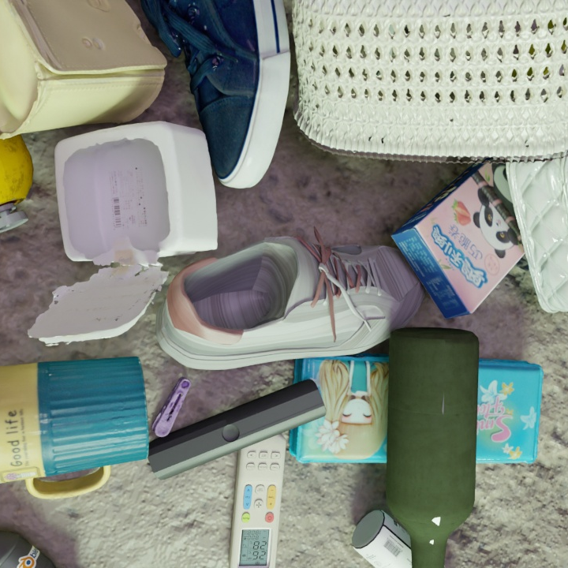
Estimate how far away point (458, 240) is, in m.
0.61
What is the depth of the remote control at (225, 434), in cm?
58.3
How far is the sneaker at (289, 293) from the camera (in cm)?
56.6
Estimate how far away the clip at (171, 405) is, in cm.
58.4
